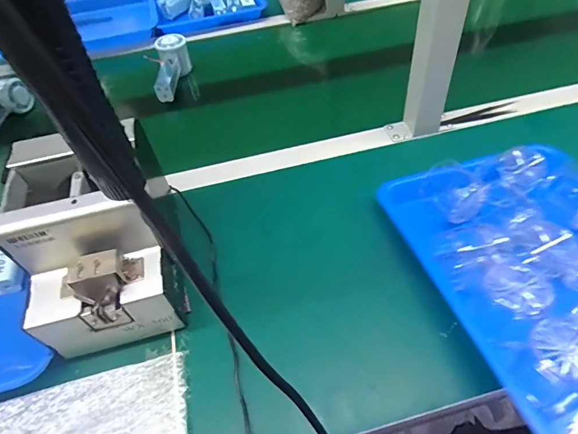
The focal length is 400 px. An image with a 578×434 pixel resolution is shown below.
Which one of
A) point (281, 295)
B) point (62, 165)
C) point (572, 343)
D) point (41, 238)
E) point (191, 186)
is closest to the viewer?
point (572, 343)

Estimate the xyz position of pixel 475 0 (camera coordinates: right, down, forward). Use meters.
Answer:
(0.501, -0.579, 1.055)

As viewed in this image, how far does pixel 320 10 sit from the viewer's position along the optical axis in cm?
87.4

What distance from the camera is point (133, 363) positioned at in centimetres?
40.1

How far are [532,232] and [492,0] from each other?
3.041 ft

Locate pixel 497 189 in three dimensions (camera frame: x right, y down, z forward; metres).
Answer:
(0.249, -0.033, 0.472)

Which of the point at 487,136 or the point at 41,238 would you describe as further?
the point at 487,136

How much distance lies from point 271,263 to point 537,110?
46.0 centimetres

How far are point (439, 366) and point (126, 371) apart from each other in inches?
12.15

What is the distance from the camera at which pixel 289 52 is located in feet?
3.152

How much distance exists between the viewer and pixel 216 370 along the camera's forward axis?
388mm

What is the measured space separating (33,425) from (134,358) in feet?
0.325

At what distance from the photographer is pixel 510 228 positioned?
40.2cm

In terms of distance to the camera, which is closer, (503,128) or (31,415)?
(31,415)

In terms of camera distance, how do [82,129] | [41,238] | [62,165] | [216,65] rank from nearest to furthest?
[82,129], [41,238], [62,165], [216,65]

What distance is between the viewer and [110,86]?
90.0 centimetres

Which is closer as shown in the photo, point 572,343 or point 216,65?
point 572,343

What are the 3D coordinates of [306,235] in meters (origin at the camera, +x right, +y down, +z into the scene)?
(0.021, 0.023, 0.484)

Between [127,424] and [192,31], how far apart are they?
75.1cm

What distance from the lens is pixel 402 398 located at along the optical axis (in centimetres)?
39.6

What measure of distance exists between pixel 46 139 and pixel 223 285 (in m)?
0.235

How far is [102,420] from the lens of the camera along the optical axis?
367 millimetres

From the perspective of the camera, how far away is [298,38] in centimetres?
87.7
